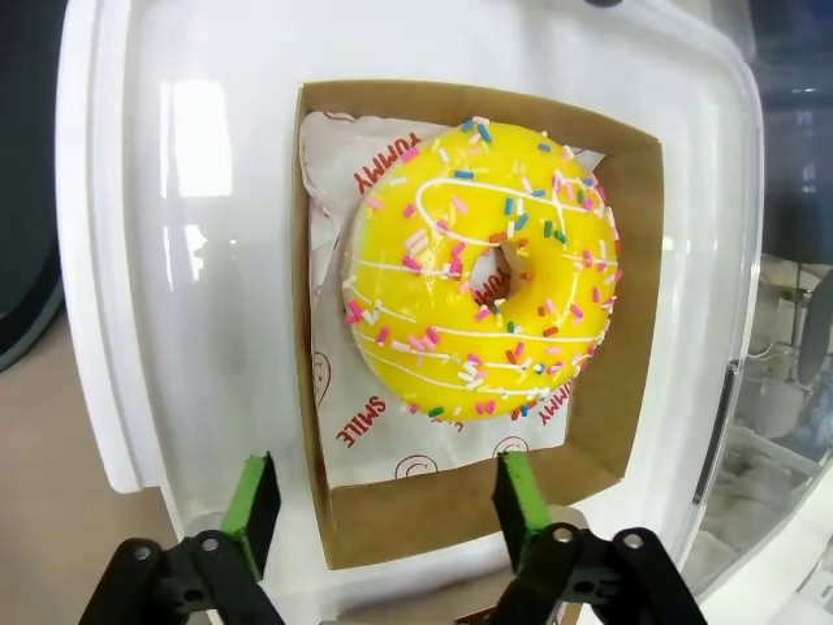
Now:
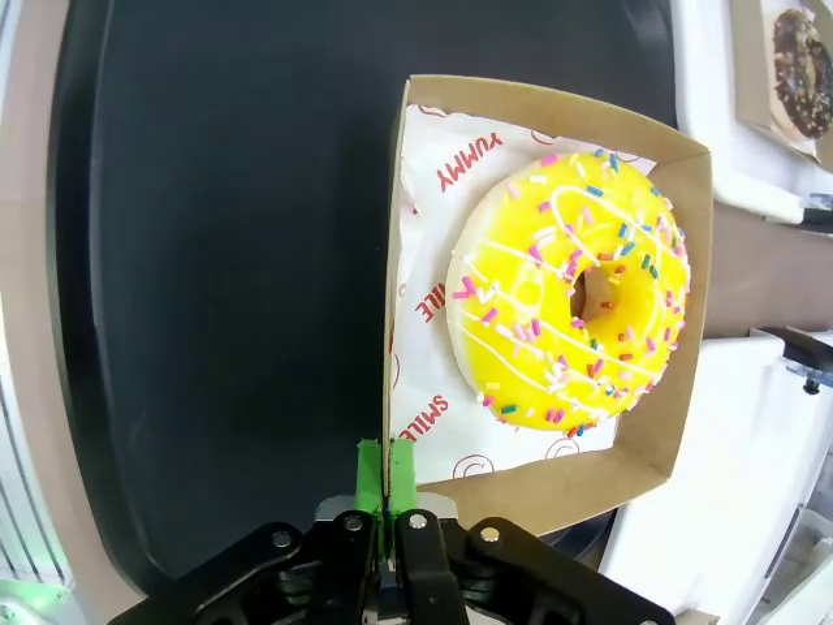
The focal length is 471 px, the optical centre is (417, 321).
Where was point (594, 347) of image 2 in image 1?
moved
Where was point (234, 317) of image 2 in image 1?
out of view
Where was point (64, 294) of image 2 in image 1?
out of view
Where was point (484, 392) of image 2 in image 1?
moved
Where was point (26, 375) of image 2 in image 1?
out of view
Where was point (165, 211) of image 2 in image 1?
out of view
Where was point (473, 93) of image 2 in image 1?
moved
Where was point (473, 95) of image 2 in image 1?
moved
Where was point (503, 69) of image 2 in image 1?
out of view
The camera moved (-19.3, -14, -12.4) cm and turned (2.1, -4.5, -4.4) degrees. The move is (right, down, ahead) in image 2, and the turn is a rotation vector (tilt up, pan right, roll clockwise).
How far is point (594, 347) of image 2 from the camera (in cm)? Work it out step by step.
Match in image 1: it moved, so can't triangulate
Depth ≈ 12.8 cm
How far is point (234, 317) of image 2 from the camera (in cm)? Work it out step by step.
Match in image 1: out of view, so can't triangulate
Depth ≈ 17.0 cm
